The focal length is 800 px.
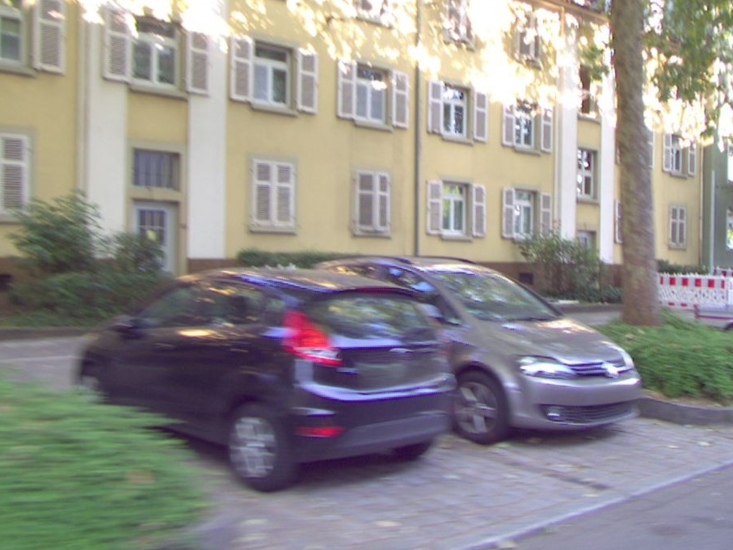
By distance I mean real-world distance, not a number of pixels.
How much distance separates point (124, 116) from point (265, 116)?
3.81 metres

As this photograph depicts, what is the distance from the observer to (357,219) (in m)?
22.1

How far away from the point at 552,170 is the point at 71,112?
1682cm

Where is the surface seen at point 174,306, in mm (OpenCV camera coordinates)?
(-1578, 252, 6541)

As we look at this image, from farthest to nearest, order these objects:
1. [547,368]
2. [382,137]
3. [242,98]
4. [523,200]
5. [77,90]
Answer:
[523,200] → [382,137] → [242,98] → [77,90] → [547,368]

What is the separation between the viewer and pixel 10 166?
1615 cm

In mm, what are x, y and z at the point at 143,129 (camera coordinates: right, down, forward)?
(-5022, -3136, 17921)

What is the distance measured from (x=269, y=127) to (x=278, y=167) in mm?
998

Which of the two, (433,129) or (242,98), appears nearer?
(242,98)

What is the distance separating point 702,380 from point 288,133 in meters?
14.0

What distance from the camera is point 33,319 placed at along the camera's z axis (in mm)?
13253

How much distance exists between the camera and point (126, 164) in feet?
68.9

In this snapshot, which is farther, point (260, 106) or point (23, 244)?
point (260, 106)

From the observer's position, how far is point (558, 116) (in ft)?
92.0

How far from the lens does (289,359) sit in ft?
17.1

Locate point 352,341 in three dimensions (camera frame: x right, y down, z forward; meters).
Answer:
(-0.09, 0.42, 5.26)

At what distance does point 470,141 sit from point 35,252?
14776 mm

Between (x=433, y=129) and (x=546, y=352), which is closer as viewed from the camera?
(x=546, y=352)

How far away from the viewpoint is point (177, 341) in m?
6.12

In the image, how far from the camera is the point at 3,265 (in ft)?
52.6

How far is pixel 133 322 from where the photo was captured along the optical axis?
22.1 feet

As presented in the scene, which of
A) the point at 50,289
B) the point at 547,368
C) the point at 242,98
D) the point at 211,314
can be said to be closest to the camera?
the point at 211,314

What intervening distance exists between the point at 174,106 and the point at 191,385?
1358 cm
